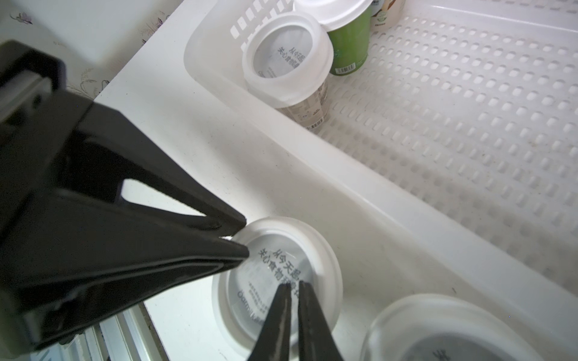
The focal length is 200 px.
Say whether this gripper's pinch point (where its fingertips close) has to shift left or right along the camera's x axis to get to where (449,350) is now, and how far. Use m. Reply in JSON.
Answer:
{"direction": "right", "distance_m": 0.067}

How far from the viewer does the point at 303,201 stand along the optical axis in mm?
199

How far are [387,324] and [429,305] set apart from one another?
2.0cm

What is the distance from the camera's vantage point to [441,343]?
8.7 centimetres

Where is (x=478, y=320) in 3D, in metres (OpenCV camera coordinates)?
(0.081, 0.057, 0.087)

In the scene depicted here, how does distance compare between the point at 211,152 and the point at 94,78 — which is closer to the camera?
the point at 211,152

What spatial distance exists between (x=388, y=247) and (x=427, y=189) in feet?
0.181

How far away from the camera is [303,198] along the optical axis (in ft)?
0.659

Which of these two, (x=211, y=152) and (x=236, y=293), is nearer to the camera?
(x=236, y=293)

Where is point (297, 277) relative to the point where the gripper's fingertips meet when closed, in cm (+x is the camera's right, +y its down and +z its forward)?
(0.3, -0.6, 0.4)

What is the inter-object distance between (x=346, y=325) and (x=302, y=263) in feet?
0.301

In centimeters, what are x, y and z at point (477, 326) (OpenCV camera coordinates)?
(8.0, 5.9, 8.7)

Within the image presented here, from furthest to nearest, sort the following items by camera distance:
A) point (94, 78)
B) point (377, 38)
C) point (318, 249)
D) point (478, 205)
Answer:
point (94, 78) → point (377, 38) → point (478, 205) → point (318, 249)

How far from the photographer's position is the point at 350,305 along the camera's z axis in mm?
158

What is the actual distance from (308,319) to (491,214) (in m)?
0.162

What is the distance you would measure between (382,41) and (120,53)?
0.538 meters

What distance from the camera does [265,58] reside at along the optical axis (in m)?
0.165

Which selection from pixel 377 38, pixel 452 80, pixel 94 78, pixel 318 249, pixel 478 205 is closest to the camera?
pixel 318 249

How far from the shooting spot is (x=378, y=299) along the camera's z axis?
0.503 feet

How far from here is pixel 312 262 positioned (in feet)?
0.317

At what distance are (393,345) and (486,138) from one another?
0.562ft

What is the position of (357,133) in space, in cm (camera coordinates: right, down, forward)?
(6.7, -4.2, 20.3)

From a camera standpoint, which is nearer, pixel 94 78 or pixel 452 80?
pixel 452 80

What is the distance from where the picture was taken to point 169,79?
0.349m

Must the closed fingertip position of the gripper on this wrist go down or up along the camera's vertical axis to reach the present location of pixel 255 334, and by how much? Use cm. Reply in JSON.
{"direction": "down", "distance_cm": 1.9}

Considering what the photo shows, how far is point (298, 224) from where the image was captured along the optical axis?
10.7cm

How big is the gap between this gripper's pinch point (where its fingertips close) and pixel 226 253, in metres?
0.035
